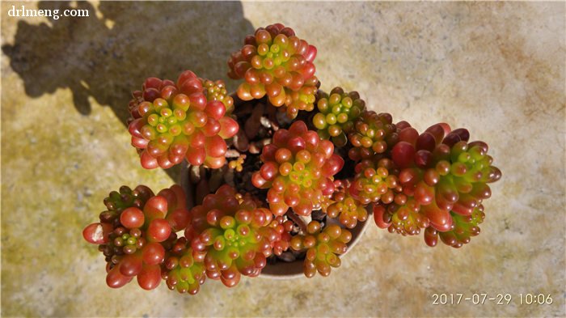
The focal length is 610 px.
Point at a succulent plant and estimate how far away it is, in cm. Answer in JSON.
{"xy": [280, 175], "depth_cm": 30.7}
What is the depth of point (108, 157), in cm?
46.0
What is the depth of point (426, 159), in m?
0.301
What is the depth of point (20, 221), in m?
0.454
